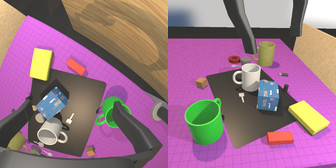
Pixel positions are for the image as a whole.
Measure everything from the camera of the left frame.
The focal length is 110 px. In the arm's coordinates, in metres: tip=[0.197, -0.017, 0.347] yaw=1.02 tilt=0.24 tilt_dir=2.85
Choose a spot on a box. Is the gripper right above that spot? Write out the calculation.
Box: at (52, 103)
Spot straight below the gripper: (81, 79)
Error right in the picture ≈ -0.091 m
Error up in the picture ≈ -0.072 m
Picture right, in the arm's axes = (cos(yaw), sin(yaw)) = (cos(1.02), sin(1.02)) = (0.523, 0.852)
Picture up, in the arm's axes = (-sin(yaw), cos(yaw)) = (-0.852, 0.523)
Move = error right * picture right + error up * picture up = -0.091 * (0.523, 0.852) + (-0.072) * (-0.852, 0.523) = (0.014, -0.115) m
New position = tip + move = (0.197, -0.017) + (0.014, -0.115) = (0.211, -0.132) m
Distance to move = sqrt(0.014^2 + (-0.115)^2) = 0.116 m
Lined up (within 0.02 m)? 0.116 >= 0.02, so no
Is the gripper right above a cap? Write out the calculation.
Cap: at (29, 98)
Spot straight below the gripper: (81, 79)
Error right in the picture ≈ -0.196 m
Error up in the picture ≈ -0.070 m
Picture right, in the arm's axes = (cos(yaw), sin(yaw)) = (cos(1.02), sin(1.02)) = (0.523, 0.852)
Picture up, in the arm's axes = (-sin(yaw), cos(yaw)) = (-0.852, 0.523)
Move = error right * picture right + error up * picture up = -0.196 * (0.523, 0.852) + (-0.070) * (-0.852, 0.523) = (-0.043, -0.204) m
New position = tip + move = (0.197, -0.017) + (-0.043, -0.204) = (0.154, -0.221) m
Distance to move = sqrt((-0.043)^2 + (-0.204)^2) = 0.208 m
Lined up (within 0.02 m)? 0.208 >= 0.02, so no
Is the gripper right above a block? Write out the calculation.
Block: at (75, 66)
Spot straight below the gripper: (81, 79)
Error right in the picture ≈ -0.018 m
Error up in the picture ≈ 0.046 m
Picture right, in the arm's axes = (cos(yaw), sin(yaw)) = (cos(1.02), sin(1.02)) = (0.523, 0.852)
Picture up, in the arm's axes = (-sin(yaw), cos(yaw)) = (-0.852, 0.523)
Move = error right * picture right + error up * picture up = -0.018 * (0.523, 0.852) + 0.046 * (-0.852, 0.523) = (-0.049, 0.009) m
New position = tip + move = (0.197, -0.017) + (-0.049, 0.009) = (0.148, -0.008) m
Distance to move = sqrt((-0.049)^2 + 0.009^2) = 0.050 m
Lined up (within 0.02 m)? 0.050 >= 0.02, so no
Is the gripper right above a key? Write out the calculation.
Key: at (69, 119)
Spot straight below the gripper: (81, 79)
Error right in the picture ≈ -0.045 m
Error up in the picture ≈ -0.157 m
Picture right, in the arm's axes = (cos(yaw), sin(yaw)) = (cos(1.02), sin(1.02)) = (0.523, 0.852)
Picture up, in the arm's axes = (-sin(yaw), cos(yaw)) = (-0.852, 0.523)
Move = error right * picture right + error up * picture up = -0.045 * (0.523, 0.852) + (-0.157) * (-0.852, 0.523) = (0.110, -0.120) m
New position = tip + move = (0.197, -0.017) + (0.110, -0.120) = (0.307, -0.137) m
Distance to move = sqrt(0.110^2 + (-0.120)^2) = 0.163 m
Lined up (within 0.02 m)? 0.163 >= 0.02, so no
